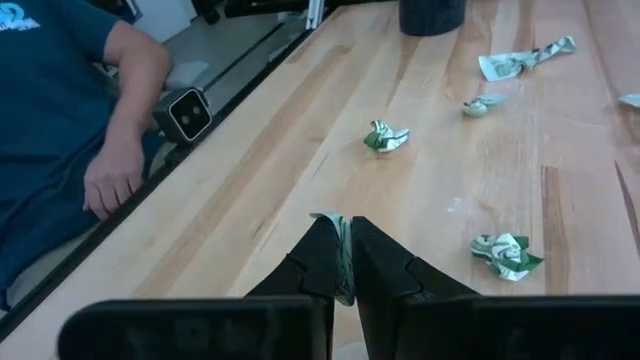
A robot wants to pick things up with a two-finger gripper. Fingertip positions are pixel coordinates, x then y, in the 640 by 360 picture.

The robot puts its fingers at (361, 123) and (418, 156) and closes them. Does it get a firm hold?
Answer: Yes

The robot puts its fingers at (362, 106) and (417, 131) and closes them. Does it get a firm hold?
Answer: No

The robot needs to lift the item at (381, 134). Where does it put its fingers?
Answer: [[365, 130], [403, 152]]

